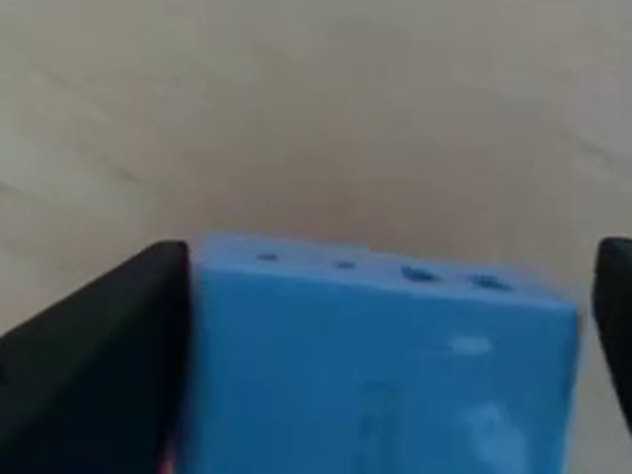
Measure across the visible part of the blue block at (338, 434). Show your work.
True span ≈ 4.4 cm
Edges: (182, 418), (562, 457)
Span in the image = √((562 - 182)² + (457 - 418)²) = 382 px
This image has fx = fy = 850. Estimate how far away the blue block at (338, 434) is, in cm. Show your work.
Depth = focal length × true span / span in the image = 850 × 4.4 / 382 = 9.8 cm
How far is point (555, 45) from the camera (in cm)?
15.0
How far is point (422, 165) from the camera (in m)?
0.15
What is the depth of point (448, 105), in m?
0.15
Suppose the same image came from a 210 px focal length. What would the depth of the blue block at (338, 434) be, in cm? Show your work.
Depth = focal length × true span / span in the image = 210 × 4.4 / 382 = 2.4 cm
